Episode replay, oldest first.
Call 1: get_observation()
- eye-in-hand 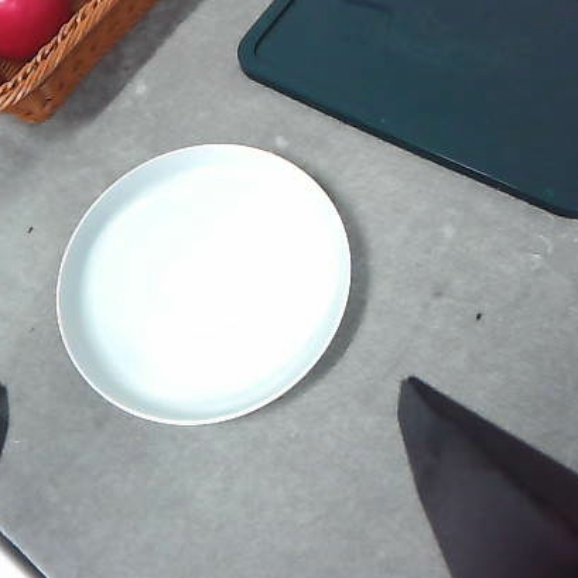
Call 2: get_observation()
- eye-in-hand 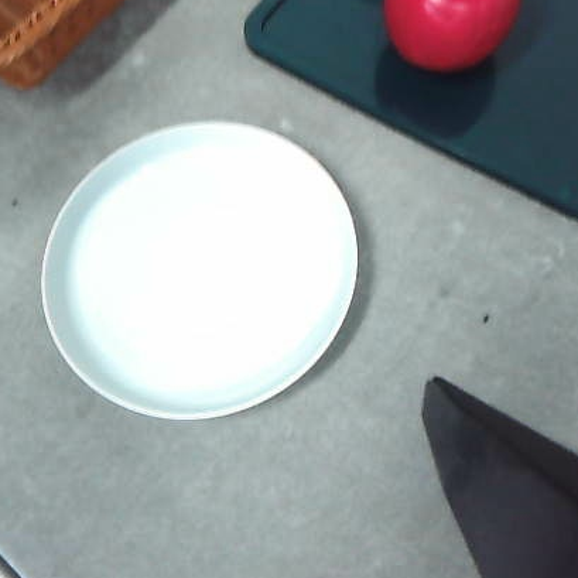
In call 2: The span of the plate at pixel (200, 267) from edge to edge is 19 cm.
